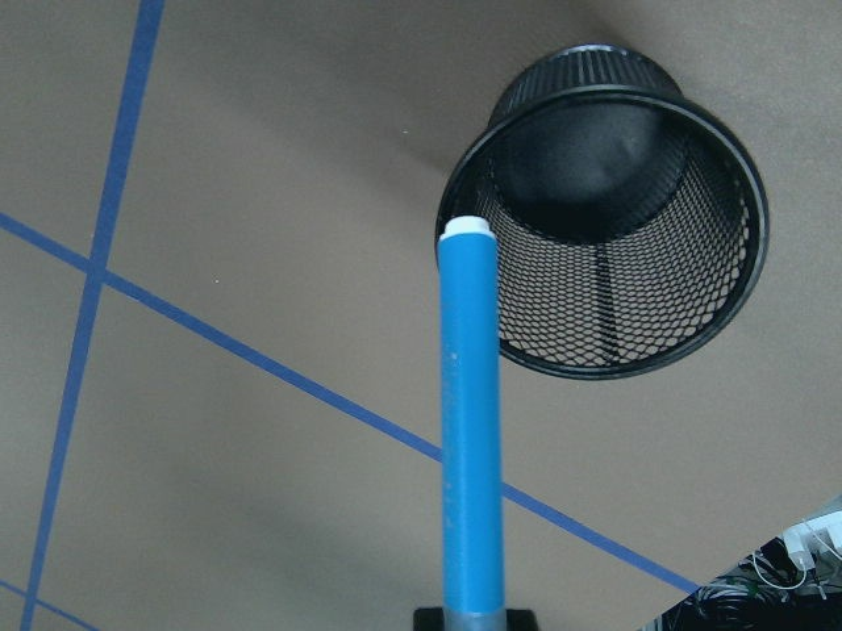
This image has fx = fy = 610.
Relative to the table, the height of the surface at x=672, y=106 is 98mm.
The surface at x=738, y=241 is 88mm above the table.
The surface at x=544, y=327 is 77mm above the table.
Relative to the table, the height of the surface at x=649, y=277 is 49mm.
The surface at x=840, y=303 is 0mm above the table.
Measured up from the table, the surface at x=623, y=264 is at 30mm.
